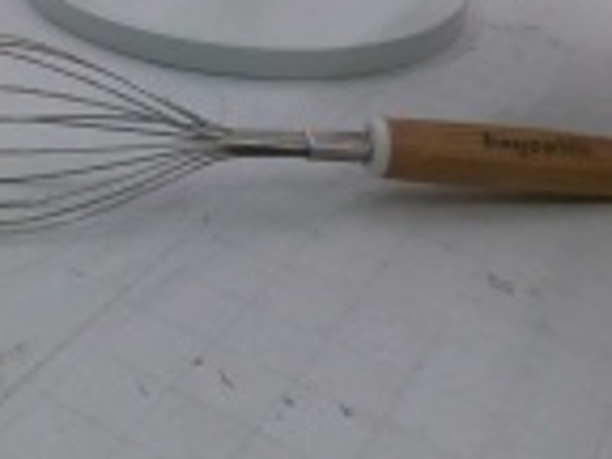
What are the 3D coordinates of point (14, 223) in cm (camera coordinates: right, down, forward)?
(-8.7, -0.2, 26.7)

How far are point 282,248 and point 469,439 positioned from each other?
0.274ft

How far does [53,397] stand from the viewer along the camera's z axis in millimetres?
215

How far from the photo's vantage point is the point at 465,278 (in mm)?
277

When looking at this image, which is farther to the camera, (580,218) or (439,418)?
(580,218)

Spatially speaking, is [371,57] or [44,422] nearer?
[44,422]

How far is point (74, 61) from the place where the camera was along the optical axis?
355 millimetres

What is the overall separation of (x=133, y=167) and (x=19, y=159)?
0.037 meters

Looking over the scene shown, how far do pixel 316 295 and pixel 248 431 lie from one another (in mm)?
56

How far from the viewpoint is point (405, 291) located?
26.8 cm

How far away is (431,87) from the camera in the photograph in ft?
1.243

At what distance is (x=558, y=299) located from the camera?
275 millimetres

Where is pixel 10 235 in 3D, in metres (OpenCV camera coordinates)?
(-0.087, 0.002, 0.263)

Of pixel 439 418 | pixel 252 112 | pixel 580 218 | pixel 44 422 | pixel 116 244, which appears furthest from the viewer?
pixel 252 112

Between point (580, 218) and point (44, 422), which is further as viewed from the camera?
point (580, 218)

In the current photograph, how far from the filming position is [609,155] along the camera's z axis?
1.029 feet

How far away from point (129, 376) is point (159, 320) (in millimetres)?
22

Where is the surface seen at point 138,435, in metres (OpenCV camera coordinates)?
(-0.039, 0.048, 0.210)

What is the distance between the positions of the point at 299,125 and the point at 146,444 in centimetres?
16.1

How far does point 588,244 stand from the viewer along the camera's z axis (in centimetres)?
30.1

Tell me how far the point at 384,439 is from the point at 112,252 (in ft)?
0.316

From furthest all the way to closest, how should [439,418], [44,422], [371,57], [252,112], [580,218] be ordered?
[371,57]
[252,112]
[580,218]
[439,418]
[44,422]

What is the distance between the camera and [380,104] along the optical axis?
0.359 metres
